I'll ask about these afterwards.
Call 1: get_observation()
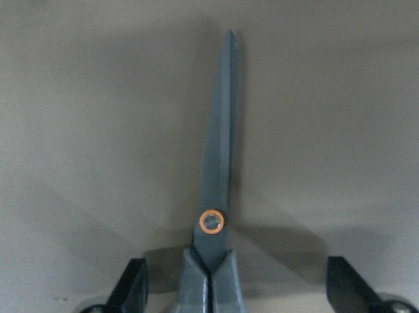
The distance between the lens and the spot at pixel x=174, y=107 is 13.4 centimetres.
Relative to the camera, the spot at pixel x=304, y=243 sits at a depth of 14.1 centimetres.
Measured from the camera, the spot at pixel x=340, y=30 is 12.9 centimetres away.
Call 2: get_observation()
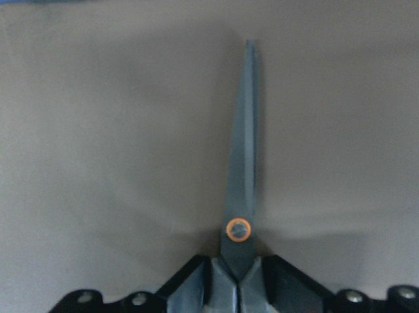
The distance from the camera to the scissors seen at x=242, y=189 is 13.0 centimetres.
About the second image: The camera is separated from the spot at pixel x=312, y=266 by 14.2 centimetres.
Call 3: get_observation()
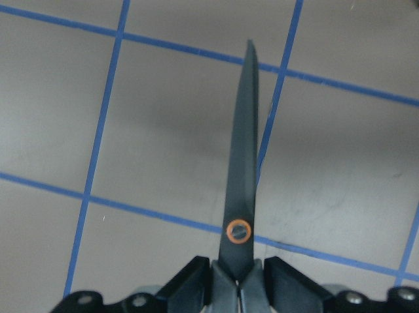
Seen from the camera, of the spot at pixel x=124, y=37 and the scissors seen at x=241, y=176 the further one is the spot at pixel x=124, y=37.
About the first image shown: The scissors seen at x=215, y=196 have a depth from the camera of 13.1 centimetres.
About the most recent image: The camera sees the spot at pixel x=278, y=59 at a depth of 42.7 centimetres.
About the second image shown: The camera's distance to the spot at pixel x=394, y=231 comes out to 13.9 centimetres.
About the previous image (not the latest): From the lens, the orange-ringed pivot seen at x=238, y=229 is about 13.0 centimetres away.
